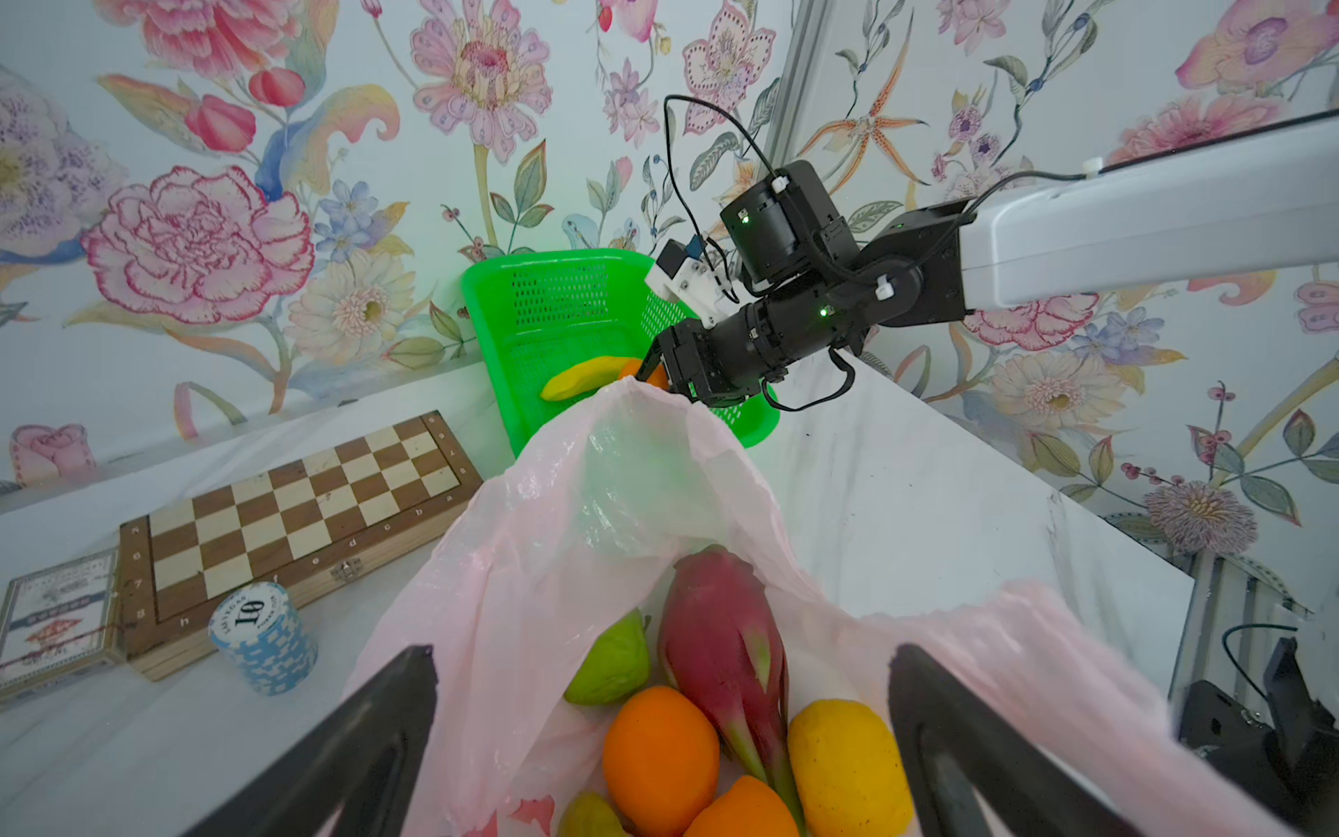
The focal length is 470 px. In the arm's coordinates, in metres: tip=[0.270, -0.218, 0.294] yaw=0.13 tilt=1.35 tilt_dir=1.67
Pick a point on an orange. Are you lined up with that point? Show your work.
Orange: pixel (662, 745)
Spot straight below the gripper: below the image
Offset right in the image: about 0.032 m
Offset up in the image: about 0.058 m
Image right, in the arm's axes = (cos(yaw), sin(yaw)) = (cos(0.13), sin(0.13)) = (0.992, 0.130)
Image up, in the arm's axes = (-sin(yaw), cos(yaw)) = (-0.130, 0.992)
Move = offset right * image right + offset up * image up = 0.032 * (0.992, 0.130) + 0.058 * (-0.130, 0.992) = (0.024, 0.062) m
Goal = tip + move = (0.270, -0.218) + (0.024, 0.062) = (0.294, -0.156) m
Distance to move = sqrt(0.024^2 + 0.062^2) = 0.066 m
Lined up (within 0.02 m)? 0.066 >= 0.02, so no
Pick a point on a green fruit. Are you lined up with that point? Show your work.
Green fruit: pixel (616, 669)
Spot straight below the gripper: below the image
Offset right in the image: about 0.000 m
Offset up in the image: about 0.104 m
Image right, in the arm's axes = (cos(yaw), sin(yaw)) = (cos(0.13), sin(0.13)) = (0.992, 0.130)
Image up, in the arm's axes = (-sin(yaw), cos(yaw)) = (-0.130, 0.992)
Move = offset right * image right + offset up * image up = 0.000 * (0.992, 0.130) + 0.104 * (-0.130, 0.992) = (-0.014, 0.103) m
Goal = tip + move = (0.270, -0.218) + (-0.014, 0.103) = (0.256, -0.115) m
Distance to move = sqrt((-0.014)^2 + 0.103^2) = 0.104 m
Lined up (within 0.02 m)? 0.104 >= 0.02, so no
